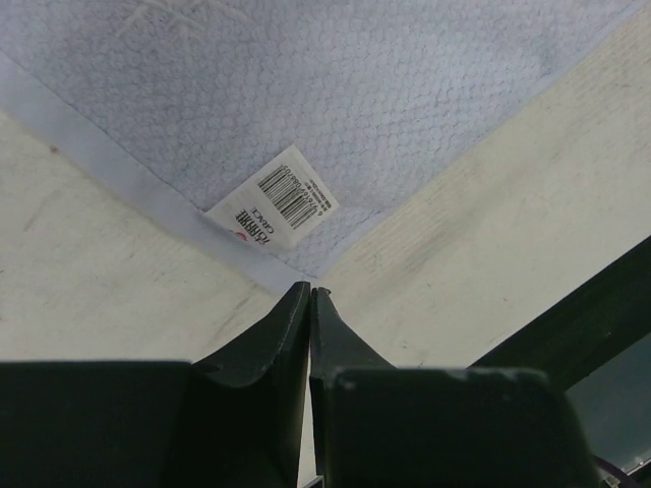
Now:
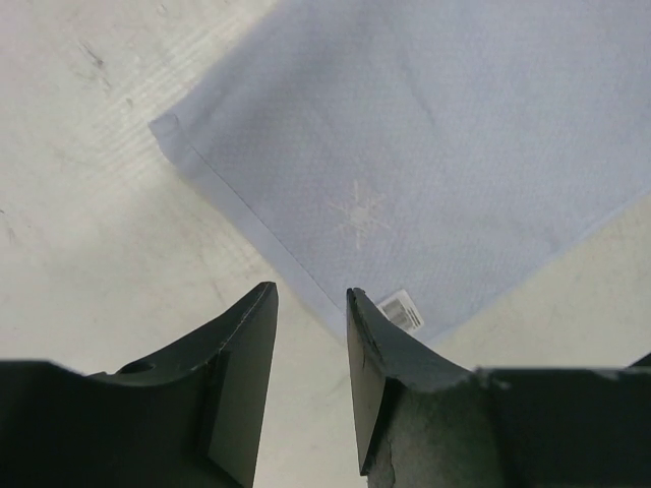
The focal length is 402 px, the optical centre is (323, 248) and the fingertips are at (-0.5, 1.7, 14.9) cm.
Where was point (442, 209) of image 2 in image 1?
out of view
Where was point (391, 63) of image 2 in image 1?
out of view
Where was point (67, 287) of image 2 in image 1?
out of view
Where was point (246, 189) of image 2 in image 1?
out of view
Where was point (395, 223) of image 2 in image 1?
[254, 7]
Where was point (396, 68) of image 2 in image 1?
out of view
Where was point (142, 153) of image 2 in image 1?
out of view
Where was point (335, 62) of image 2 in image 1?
out of view
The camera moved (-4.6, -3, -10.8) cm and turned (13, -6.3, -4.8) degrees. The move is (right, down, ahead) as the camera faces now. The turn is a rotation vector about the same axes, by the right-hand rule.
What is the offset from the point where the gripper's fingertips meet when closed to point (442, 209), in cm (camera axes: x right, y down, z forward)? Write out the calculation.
Same point in image 1: out of view, so can't triangulate
Depth by eye ≈ 25.2 cm
Right of the camera = (x - centre x) · depth / focal length = (442 - 323) · 25.2 / 402 = 7.5 cm
Down from the camera = (y - centre y) · depth / focal length = (209 - 248) · 25.2 / 402 = -2.4 cm
Offset = (right, down, depth) - fingertips = (7.5, -2.4, 25.2) - (-0.5, 1.7, 14.9) = (8.0, -4.1, 10.3) cm
Between the fingers? no
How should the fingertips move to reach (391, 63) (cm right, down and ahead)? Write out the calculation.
Same point in image 1: out of view, so can't triangulate
Depth by eye ≈ 21.3 cm
Right of the camera = (x - centre x) · depth / focal length = (391 - 323) · 21.3 / 402 = 3.6 cm
Down from the camera = (y - centre y) · depth / focal length = (63 - 248) · 21.3 / 402 = -9.8 cm
Offset = (right, down, depth) - fingertips = (3.6, -9.8, 21.3) - (-0.5, 1.7, 14.9) = (4.1, -11.5, 6.4) cm
Between the fingers? no
